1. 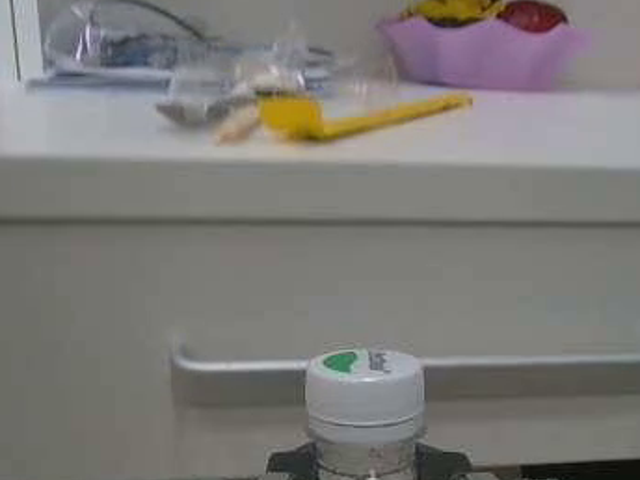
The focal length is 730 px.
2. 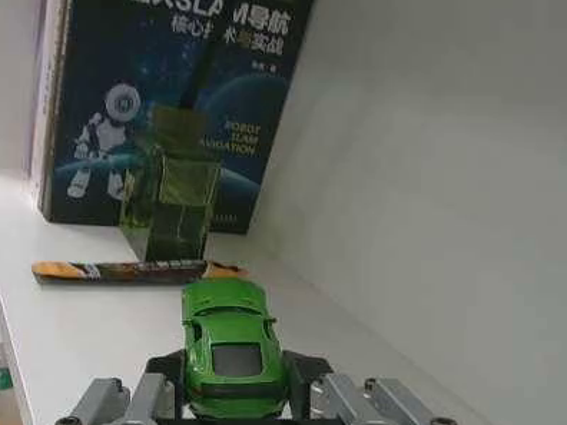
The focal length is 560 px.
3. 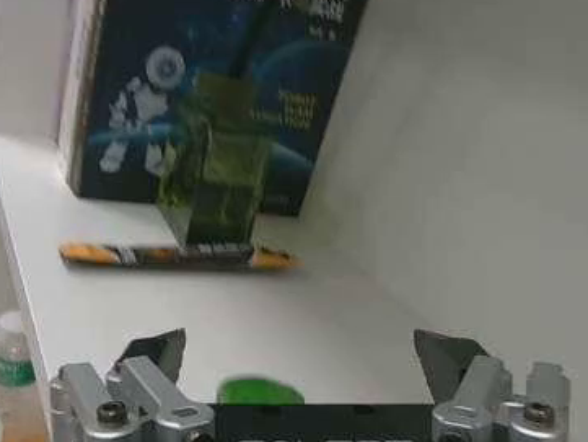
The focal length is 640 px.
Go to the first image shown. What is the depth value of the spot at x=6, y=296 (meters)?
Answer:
About 0.292 m.
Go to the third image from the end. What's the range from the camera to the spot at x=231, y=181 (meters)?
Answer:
I'd estimate 0.293 m.
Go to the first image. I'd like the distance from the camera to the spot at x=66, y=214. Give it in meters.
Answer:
Approximately 0.286 m.
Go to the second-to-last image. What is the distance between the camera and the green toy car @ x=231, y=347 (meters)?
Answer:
That's 0.198 m.
